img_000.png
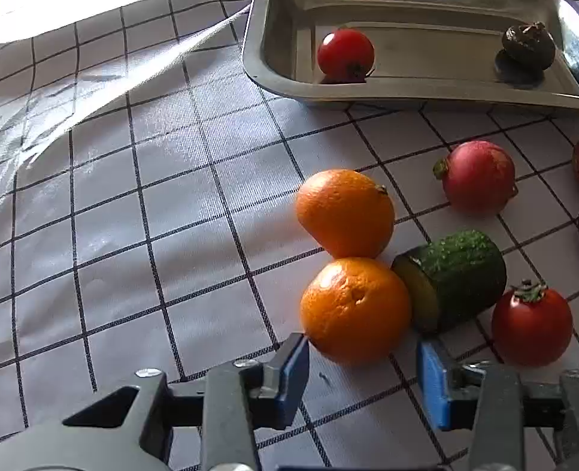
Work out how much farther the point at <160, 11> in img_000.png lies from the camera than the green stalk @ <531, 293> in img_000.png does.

6.9 inches

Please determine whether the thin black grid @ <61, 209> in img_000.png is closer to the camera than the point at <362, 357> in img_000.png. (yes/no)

no

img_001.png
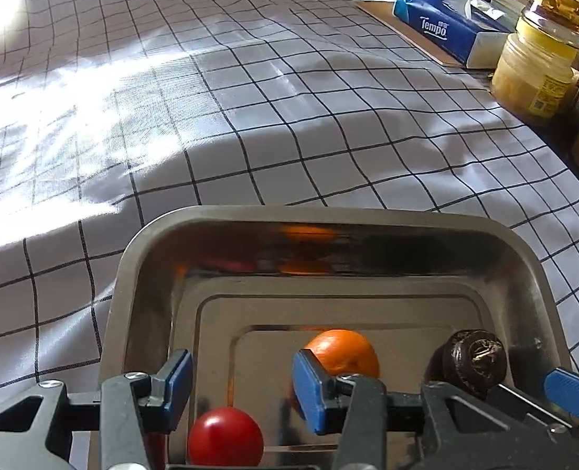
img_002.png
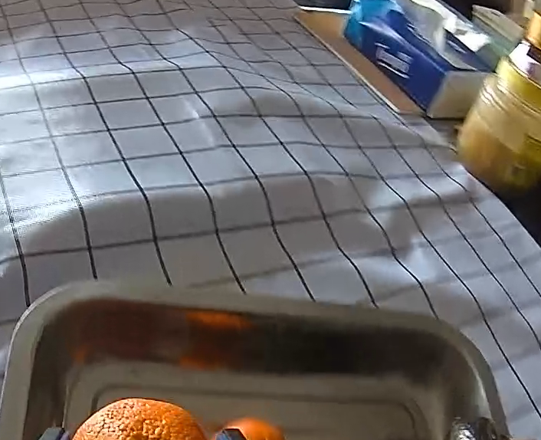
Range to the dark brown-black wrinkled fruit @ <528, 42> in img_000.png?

9.9 inches

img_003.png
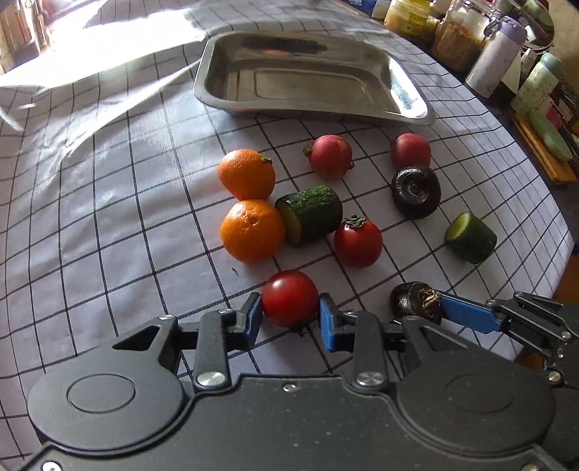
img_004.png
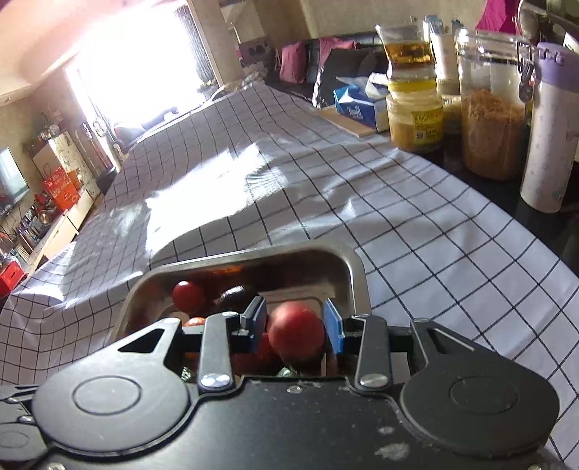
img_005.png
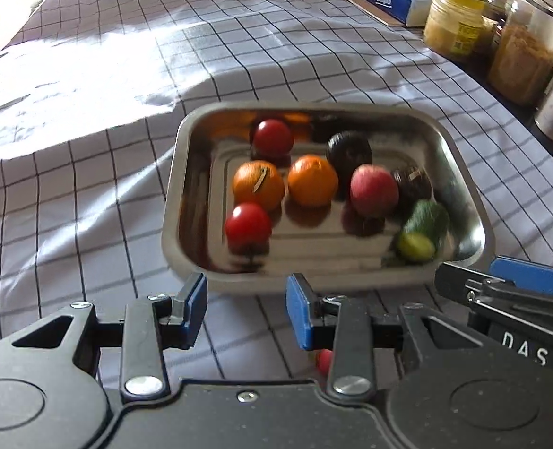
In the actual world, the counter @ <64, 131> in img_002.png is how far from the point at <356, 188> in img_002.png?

8.3 inches

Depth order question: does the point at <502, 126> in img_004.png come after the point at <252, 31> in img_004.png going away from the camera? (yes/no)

no

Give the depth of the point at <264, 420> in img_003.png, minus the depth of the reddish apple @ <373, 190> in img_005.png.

-8.5 inches

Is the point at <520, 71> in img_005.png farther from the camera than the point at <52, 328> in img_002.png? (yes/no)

yes

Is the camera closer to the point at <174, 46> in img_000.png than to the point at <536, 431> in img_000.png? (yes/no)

no

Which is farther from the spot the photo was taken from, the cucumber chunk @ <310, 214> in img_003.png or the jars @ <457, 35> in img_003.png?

the jars

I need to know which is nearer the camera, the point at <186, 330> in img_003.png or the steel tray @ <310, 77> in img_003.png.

the point at <186, 330> in img_003.png

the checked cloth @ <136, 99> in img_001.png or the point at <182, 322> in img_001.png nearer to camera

the point at <182, 322> in img_001.png

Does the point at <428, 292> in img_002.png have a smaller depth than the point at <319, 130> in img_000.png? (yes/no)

no

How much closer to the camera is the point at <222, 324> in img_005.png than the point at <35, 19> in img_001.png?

8.4 inches

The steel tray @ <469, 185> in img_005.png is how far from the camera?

10.6 inches

